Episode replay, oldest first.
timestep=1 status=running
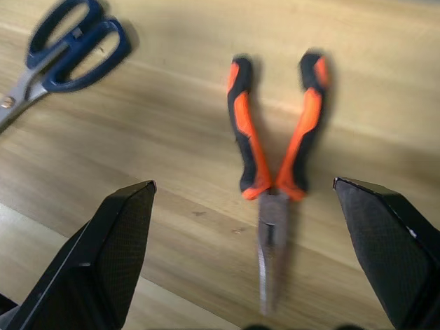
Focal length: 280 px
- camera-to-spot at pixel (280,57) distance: 7 inches
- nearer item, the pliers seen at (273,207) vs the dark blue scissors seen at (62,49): the pliers
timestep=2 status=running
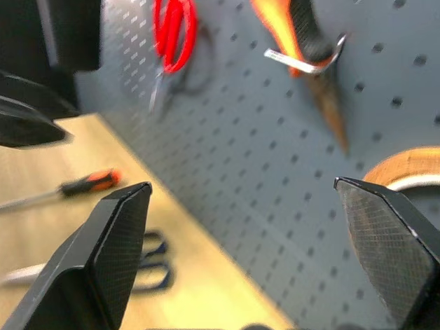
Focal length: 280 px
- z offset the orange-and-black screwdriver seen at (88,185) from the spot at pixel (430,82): 10 inches
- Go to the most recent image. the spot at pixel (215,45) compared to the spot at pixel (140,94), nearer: the spot at pixel (215,45)
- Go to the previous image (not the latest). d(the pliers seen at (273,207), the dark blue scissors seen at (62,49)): 8 inches
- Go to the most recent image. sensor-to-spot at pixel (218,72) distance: 11 inches
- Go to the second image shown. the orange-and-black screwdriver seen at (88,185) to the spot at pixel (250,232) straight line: 10 inches
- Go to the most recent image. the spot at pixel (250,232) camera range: 12 inches
